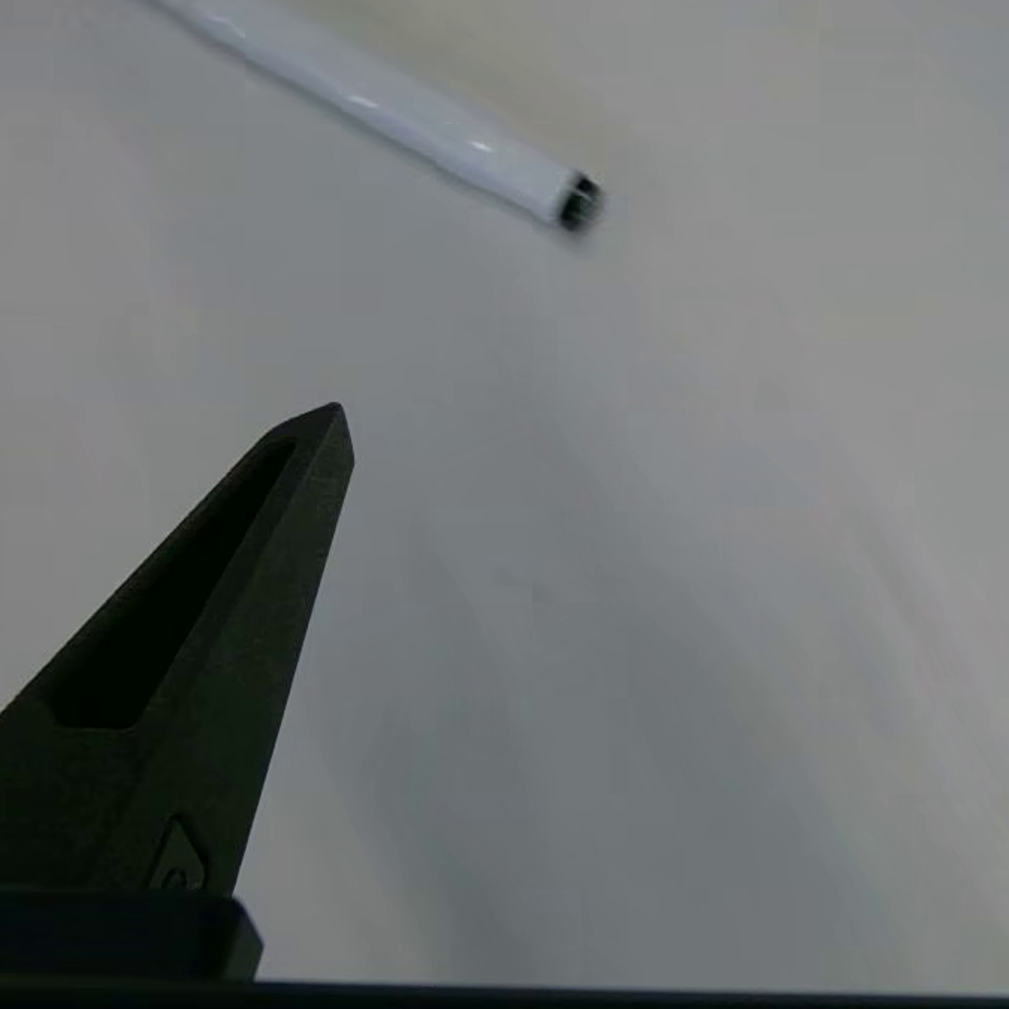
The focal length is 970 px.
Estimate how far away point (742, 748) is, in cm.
23.5
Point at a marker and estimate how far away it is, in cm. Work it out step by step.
Pixel: (344, 81)
Edges: (324, 105), (359, 43)
Span in the image = sqrt((359 - 324)^2 + (105 - 43)^2) = 71 px
True span: about 2.0 cm
Depth = focal length * true span / span in the image = 970 * 2.0 / 71 = 27.3 cm
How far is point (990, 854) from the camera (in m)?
0.23
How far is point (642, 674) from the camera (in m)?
0.24
